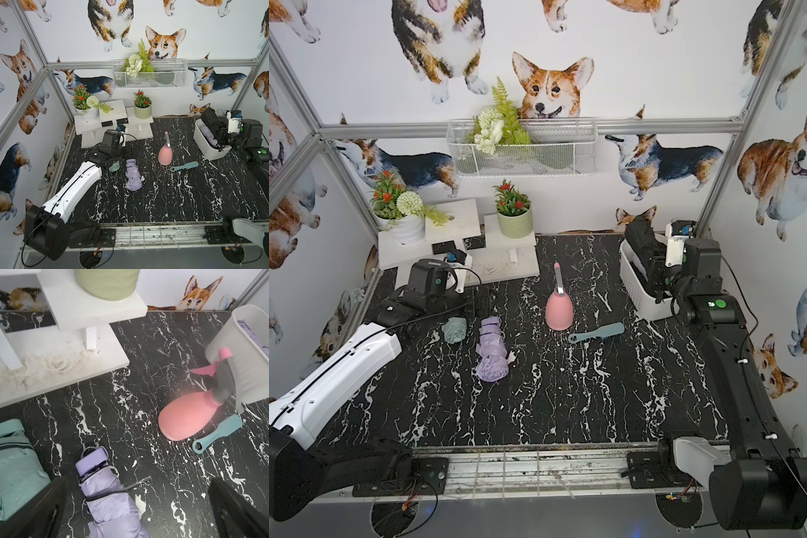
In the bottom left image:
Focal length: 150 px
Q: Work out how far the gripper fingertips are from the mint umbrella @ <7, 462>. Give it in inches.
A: 9 in from the fingertips.
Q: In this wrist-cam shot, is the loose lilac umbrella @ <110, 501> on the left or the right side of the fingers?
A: Confirmed: left.
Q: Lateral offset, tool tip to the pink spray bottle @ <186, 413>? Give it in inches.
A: 3 in right, more or less.
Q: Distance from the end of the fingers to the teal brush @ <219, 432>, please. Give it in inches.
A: About 14 in.
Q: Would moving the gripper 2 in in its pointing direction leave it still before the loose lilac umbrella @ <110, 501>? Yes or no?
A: Yes
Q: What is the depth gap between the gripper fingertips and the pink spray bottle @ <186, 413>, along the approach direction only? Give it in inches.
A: Estimated 7 in.
